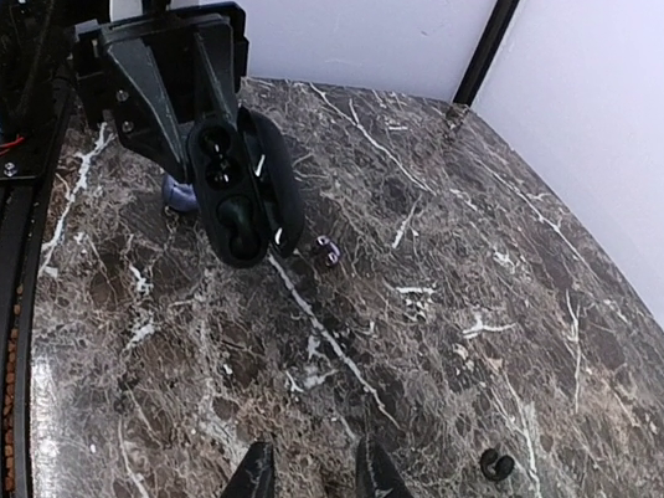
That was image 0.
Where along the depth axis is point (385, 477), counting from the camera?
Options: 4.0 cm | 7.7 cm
7.7 cm

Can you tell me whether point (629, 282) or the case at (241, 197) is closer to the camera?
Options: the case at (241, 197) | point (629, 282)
the case at (241, 197)

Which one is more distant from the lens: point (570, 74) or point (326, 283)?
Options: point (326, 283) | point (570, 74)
point (570, 74)

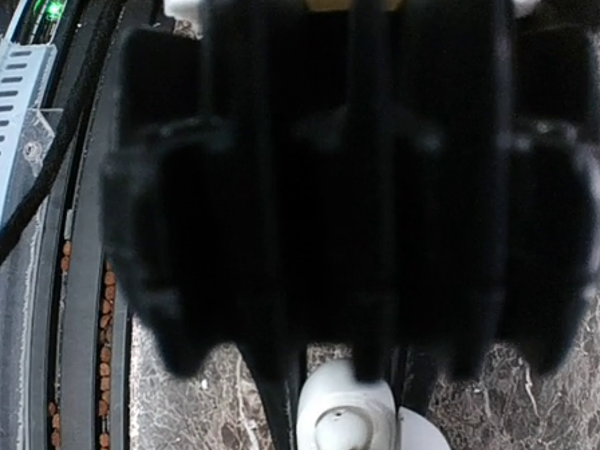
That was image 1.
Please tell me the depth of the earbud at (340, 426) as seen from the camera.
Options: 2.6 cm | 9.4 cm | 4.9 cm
9.4 cm

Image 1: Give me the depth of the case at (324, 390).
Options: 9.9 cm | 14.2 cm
9.9 cm

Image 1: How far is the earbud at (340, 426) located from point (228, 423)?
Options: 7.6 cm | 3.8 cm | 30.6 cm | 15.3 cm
15.3 cm

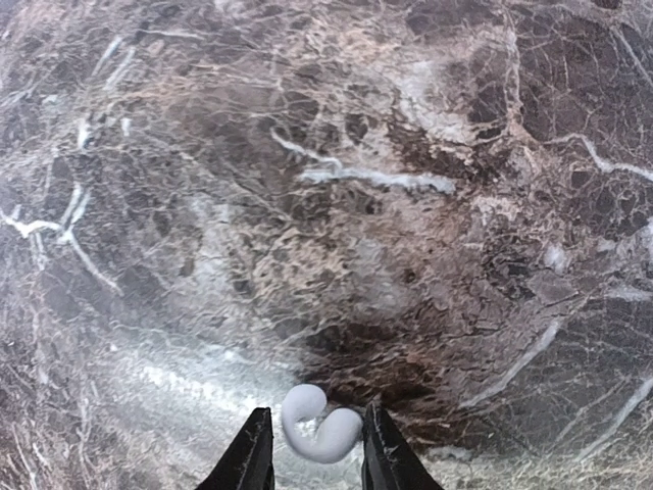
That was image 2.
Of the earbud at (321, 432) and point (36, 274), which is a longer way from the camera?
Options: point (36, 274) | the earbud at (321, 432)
point (36, 274)

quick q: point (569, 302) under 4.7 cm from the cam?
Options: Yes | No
No

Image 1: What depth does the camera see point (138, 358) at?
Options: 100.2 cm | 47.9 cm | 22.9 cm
22.9 cm

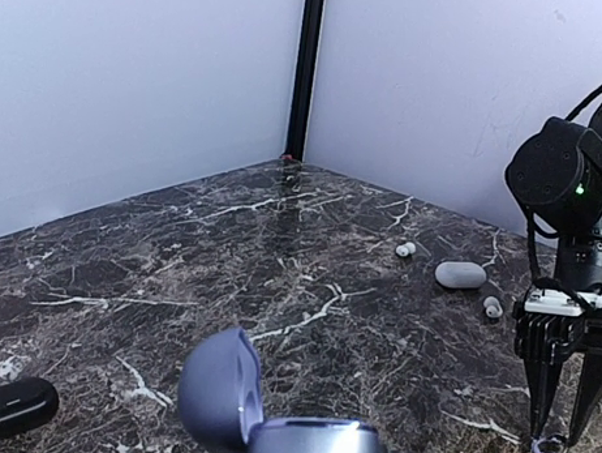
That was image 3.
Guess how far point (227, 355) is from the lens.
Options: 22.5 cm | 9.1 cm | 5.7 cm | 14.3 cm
9.1 cm

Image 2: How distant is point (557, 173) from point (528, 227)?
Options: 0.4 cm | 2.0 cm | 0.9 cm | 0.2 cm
2.0 cm

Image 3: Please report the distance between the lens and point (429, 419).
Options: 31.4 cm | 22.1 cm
31.4 cm

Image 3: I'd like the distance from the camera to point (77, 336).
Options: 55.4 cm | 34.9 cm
34.9 cm

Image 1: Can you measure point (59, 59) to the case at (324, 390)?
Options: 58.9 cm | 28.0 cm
28.0 cm

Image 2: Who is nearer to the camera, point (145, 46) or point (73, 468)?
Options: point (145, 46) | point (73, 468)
point (145, 46)

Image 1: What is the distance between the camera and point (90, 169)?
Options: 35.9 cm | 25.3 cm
25.3 cm

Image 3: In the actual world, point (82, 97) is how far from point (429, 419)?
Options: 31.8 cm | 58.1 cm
58.1 cm

